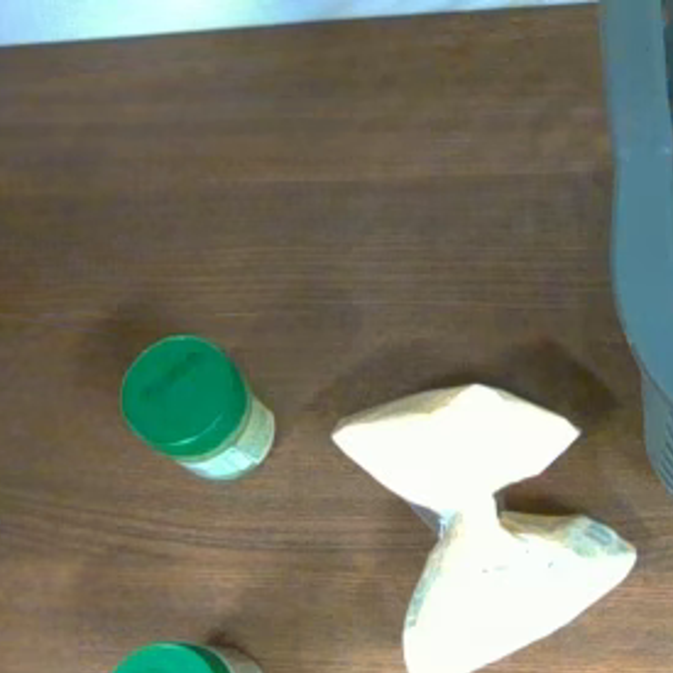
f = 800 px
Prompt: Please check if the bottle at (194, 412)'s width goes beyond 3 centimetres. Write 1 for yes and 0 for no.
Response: 1

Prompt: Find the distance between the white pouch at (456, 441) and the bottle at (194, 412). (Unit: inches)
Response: Around 5.7 inches, point to point.

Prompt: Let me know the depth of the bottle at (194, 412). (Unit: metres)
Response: About 0.439 metres from the camera.

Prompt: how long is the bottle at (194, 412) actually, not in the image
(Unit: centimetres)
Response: I make the bottle at (194, 412) about 9.7 centimetres.

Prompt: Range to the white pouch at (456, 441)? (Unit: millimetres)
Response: Its depth is about 441 millimetres.

